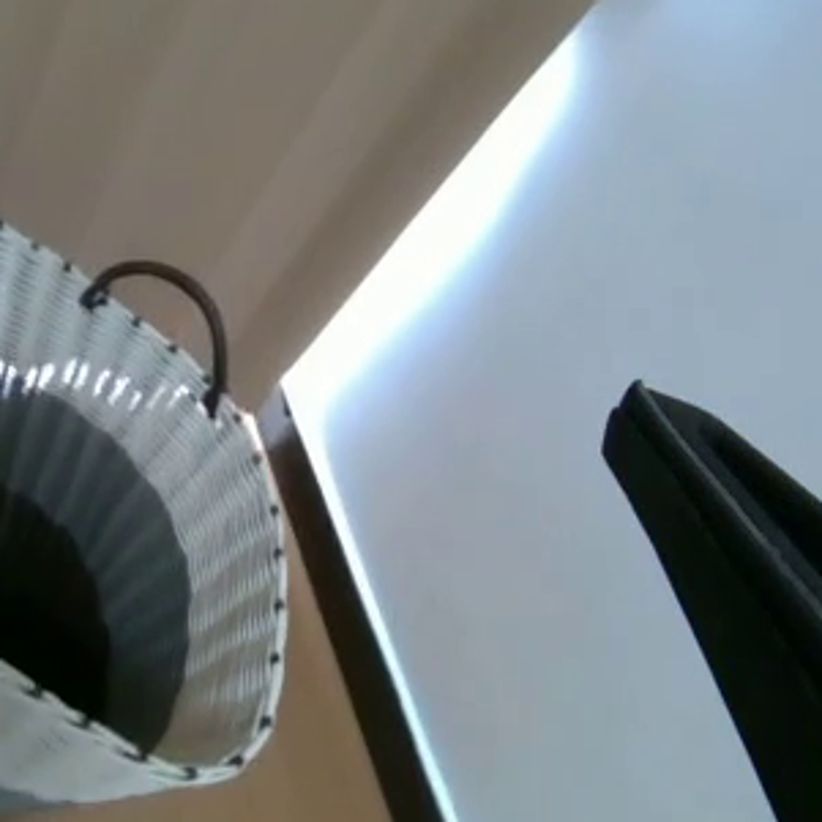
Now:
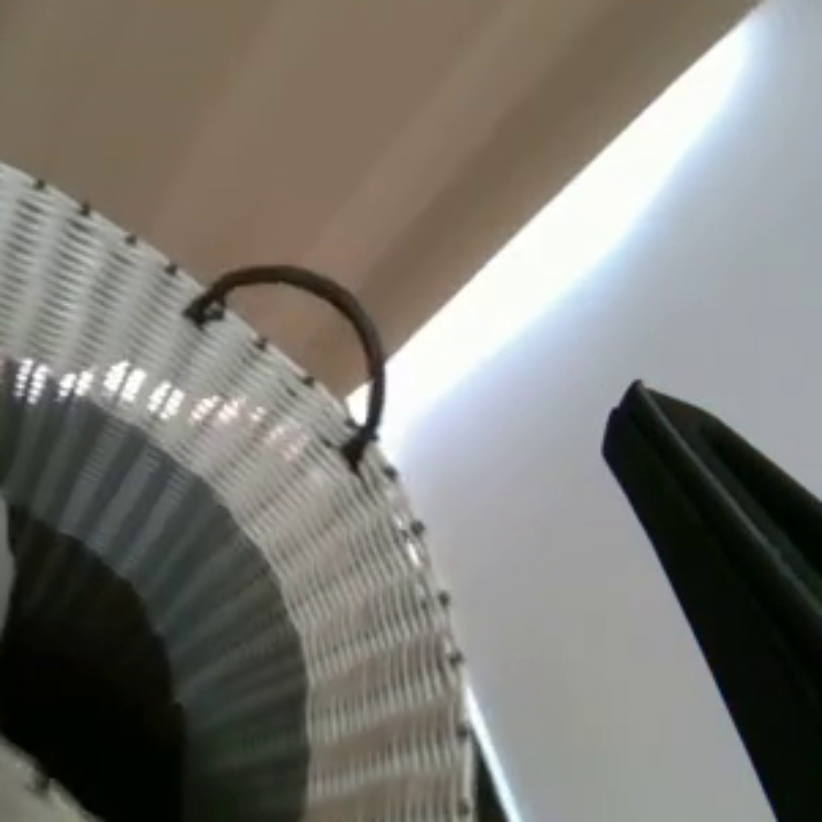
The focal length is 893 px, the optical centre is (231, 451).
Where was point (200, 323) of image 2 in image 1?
[91, 308]
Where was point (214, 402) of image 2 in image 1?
[111, 371]
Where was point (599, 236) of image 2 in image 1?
[466, 220]
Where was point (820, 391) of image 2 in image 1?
[635, 338]
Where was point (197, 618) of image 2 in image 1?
[117, 551]
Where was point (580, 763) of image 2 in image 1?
[478, 682]
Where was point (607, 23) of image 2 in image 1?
[449, 39]
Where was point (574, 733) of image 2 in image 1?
[473, 656]
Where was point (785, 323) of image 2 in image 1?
[605, 283]
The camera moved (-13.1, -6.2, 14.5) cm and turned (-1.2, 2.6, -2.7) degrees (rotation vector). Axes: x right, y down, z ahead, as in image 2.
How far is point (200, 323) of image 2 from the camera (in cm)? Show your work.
Same point in image 1: (91, 308)
Lens distortion: small
Without the rotation = (91, 308) rotated by (1.2, -2.6, 2.7) degrees = (56, 280)
Parallax in x = 56 - 200 = -144 px
Pixels from centre = 56 - 231 = -175 px
Depth = (focal length * move right - pixels from centre * move ahead) / parallax = (893 * (-13.1) - (-175) * 14.5) / (-144) = (-11698.3 - (-2537.5)) / (-144) = -9160.8 / (-144) = 63.6 cm
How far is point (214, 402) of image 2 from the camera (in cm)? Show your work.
Same point in image 1: (111, 371)
Lens distortion: small
Without the rotation = (111, 371) rotated by (1.2, -2.6, 2.7) degrees = (74, 345)
Parallax in x = 74 - 214 = -140 px
Pixels from centre = 74 - 231 = -157 px
Depth = (focal length * move right - pixels from centre * move ahead) / parallax = (893 * (-13.1) - (-157) * 14.5) / (-140) = (-11698.3 - (-2276.5)) / (-140) = -9421.8 / (-140) = 67.3 cm
